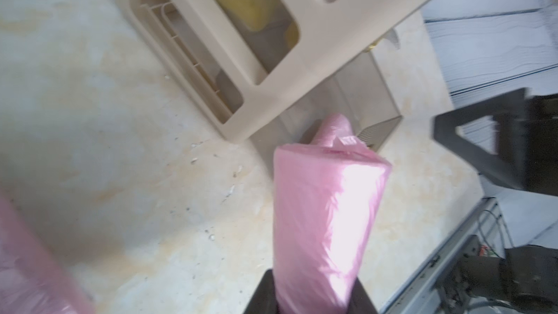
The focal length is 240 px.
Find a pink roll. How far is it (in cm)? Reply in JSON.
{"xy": [332, 175], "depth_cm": 6.2}
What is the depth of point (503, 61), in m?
0.587
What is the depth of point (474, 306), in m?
0.406
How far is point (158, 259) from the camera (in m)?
0.176
